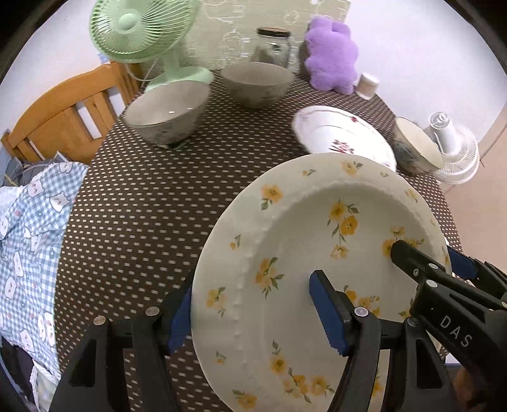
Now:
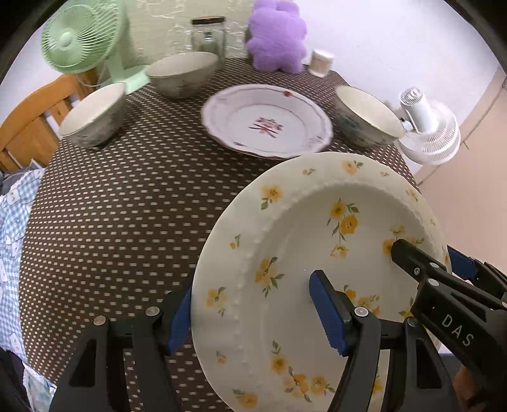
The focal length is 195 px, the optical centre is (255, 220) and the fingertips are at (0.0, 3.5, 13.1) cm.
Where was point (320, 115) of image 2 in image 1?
[383, 143]
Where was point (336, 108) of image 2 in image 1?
[396, 139]
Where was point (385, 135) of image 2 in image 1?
[432, 166]
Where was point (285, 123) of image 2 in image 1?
[356, 147]
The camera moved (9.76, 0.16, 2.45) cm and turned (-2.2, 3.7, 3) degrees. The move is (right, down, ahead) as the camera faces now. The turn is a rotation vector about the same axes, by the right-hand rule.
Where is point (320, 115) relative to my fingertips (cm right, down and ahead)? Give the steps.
In image 1: (383, 143)
Lens distortion: too large to triangulate
Depth by eye ~ 24.1 cm
Right of the camera ~ 9.5 cm
Down from the camera ~ -15.1 cm
From the fingertips = (right, down, depth) - fingertips = (9.5, -15.1, 24.1) - (0.0, 3.5, 13.1) = (9.5, -18.6, 11.0) cm
Between the fingers? no
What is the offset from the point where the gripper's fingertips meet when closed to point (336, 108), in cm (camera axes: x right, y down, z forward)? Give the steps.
In image 1: (396, 139)
Lens distortion: too large to triangulate
Depth by eye ~ 22.6 cm
Right of the camera ~ 11.5 cm
Down from the camera ~ -15.8 cm
From the fingertips = (right, down, depth) - fingertips = (11.5, -15.8, 22.6) - (0.0, 3.5, 13.1) = (11.5, -19.3, 9.5) cm
Between the fingers? no
